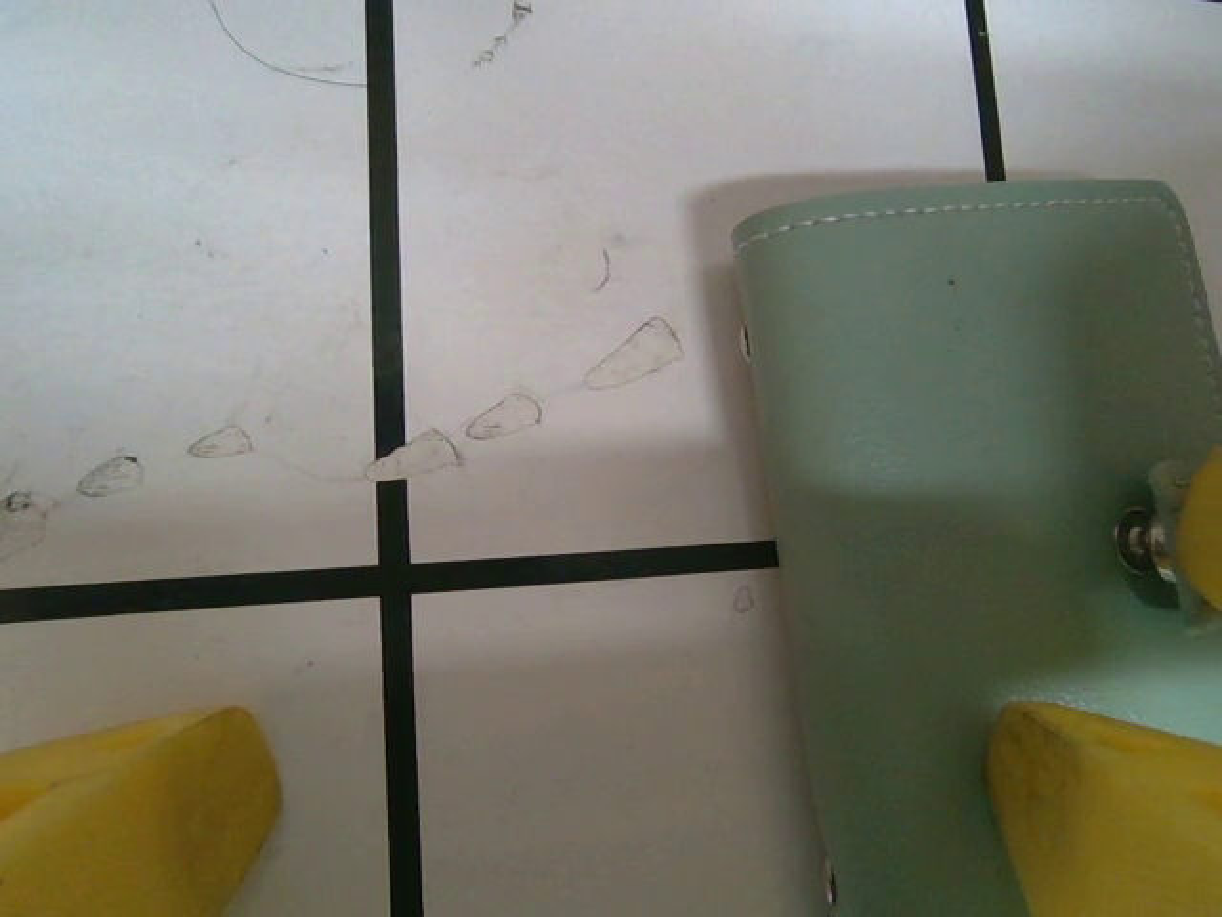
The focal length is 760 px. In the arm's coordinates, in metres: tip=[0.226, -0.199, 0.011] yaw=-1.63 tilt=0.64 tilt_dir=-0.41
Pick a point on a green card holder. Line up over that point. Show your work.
Green card holder: at (982, 358)
Spot straight below the gripper: (603, 725)
Gap right in the picture: about 0.045 m
Gap up in the picture: about 0.049 m
Picture right, in the arm's axes = (cos(yaw), sin(yaw)) = (cos(-1.63), sin(-1.63)) = (-0.059, -0.998)
Picture up, in the arm's axes = (-sin(yaw), cos(yaw)) = (0.998, -0.059)
Move = gap right * picture right + gap up * picture up = 0.045 * (-0.059, -0.998) + 0.049 * (0.998, -0.059) = (0.046, -0.048) m
New position = tip + move = (0.226, -0.199) + (0.046, -0.048) = (0.272, -0.247) m
Distance to move = sqrt(0.046^2 + (-0.048)^2) = 0.066 m
Lined up before moving (within 0.02 m)? 0.066 >= 0.02, so no
